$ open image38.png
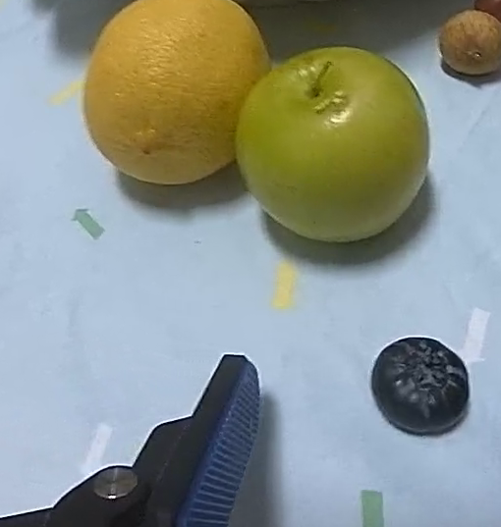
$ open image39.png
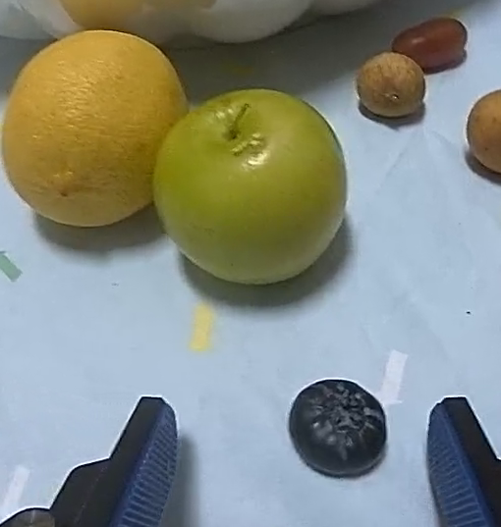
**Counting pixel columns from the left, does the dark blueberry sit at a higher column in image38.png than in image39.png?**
Yes

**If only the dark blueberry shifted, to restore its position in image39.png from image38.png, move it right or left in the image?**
Left

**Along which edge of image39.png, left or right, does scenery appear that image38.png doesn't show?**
Right

